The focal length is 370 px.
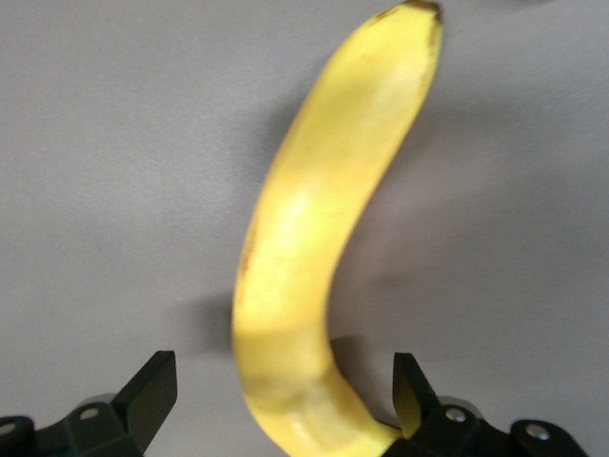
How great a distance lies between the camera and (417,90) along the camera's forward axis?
11.5cm

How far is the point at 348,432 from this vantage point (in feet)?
0.495

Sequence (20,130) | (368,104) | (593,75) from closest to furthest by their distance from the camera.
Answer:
(368,104) → (593,75) → (20,130)

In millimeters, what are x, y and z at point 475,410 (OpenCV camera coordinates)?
(50, 54, 110)

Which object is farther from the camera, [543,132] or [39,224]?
[39,224]

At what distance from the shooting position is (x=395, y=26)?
113 mm

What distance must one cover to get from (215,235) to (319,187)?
67 millimetres

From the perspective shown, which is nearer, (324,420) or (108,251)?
(324,420)

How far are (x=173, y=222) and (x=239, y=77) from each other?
0.227 ft

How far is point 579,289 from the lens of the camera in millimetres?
152

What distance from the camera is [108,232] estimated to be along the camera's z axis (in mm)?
171

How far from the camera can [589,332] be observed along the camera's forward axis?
155 mm

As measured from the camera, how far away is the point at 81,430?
97mm

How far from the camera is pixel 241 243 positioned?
16.5 cm

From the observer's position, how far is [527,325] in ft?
0.518

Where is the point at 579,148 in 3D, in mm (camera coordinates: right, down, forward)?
(105, -32, 140)

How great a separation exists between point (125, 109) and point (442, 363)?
0.180m

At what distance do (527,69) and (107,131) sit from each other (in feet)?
0.567

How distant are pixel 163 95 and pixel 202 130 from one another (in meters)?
0.022

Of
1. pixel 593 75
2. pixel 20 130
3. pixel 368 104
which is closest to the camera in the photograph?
pixel 368 104

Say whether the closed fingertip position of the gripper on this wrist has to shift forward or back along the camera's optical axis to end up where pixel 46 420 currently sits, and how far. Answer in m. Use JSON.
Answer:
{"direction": "forward", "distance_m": 0.036}

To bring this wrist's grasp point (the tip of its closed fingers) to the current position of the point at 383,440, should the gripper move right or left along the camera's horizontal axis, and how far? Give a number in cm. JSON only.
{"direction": "right", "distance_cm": 4.4}

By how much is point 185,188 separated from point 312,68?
0.244 ft

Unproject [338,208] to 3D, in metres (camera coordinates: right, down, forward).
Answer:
(0.010, -0.008, 0.121)

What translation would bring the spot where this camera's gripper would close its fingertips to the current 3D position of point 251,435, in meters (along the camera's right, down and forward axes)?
(-0.018, 0.042, 0.024)

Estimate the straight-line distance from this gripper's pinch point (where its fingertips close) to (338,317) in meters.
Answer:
0.034
